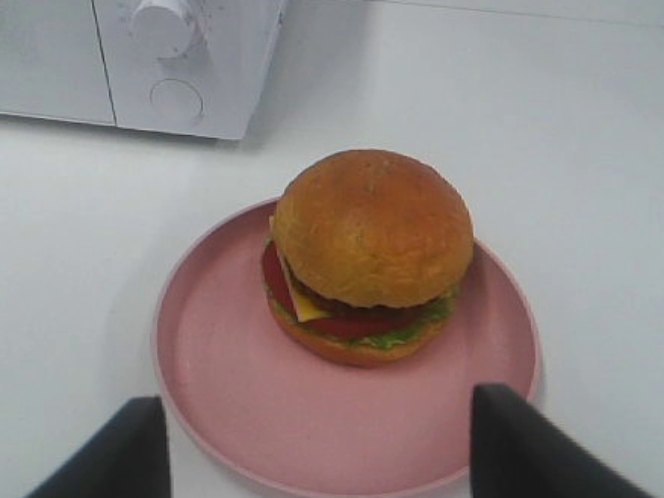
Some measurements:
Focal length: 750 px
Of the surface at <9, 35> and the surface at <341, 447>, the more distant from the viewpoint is the surface at <9, 35>.
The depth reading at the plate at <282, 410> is 40.0 cm.
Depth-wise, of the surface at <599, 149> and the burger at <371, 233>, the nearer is the burger at <371, 233>.
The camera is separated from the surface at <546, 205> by 53.3 cm.
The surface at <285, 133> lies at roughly 56.9 cm from the camera.
